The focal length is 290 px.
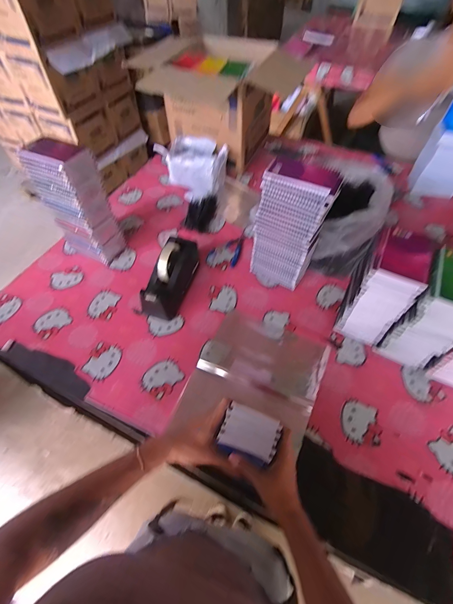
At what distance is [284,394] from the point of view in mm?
614

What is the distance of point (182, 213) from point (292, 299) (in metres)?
0.468

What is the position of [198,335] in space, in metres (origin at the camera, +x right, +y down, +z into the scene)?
(-0.066, 0.080, 0.690)

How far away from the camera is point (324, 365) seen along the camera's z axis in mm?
641

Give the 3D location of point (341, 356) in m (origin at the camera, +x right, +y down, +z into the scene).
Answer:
(0.258, 0.122, 0.651)

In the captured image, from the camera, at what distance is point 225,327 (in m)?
0.701

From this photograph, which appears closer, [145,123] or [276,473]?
[276,473]

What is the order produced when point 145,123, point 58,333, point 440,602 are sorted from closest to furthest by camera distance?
point 440,602 → point 58,333 → point 145,123

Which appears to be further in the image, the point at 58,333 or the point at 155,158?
the point at 155,158

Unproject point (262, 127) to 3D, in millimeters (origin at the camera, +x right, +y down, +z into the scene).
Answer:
(140, -674, 1123)

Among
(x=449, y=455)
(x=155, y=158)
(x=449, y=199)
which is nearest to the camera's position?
(x=449, y=455)

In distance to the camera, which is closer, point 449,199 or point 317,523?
point 317,523

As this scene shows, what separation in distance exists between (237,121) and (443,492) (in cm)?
104.9

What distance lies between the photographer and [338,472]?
0.516 metres

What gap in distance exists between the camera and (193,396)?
0.607 meters

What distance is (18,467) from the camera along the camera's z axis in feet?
4.448

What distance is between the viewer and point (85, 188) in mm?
665

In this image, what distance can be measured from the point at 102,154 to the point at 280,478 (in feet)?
7.864

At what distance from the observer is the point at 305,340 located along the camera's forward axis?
67.8 cm

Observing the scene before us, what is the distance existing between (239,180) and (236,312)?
1.951 feet

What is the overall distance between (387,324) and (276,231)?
1.001 feet

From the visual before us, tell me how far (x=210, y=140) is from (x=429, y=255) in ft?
2.549

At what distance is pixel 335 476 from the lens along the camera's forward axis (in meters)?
0.513
